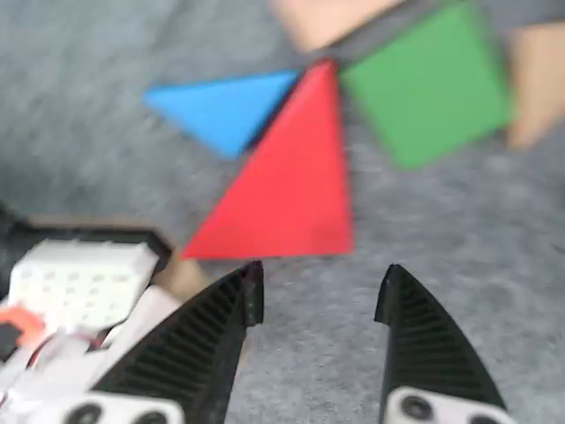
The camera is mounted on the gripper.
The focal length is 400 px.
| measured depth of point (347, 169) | 14 centimetres |
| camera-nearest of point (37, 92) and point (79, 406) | Point (79, 406) |
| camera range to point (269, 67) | 12 centimetres |
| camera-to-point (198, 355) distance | 9 centimetres |
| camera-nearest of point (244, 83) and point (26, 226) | Point (244, 83) |
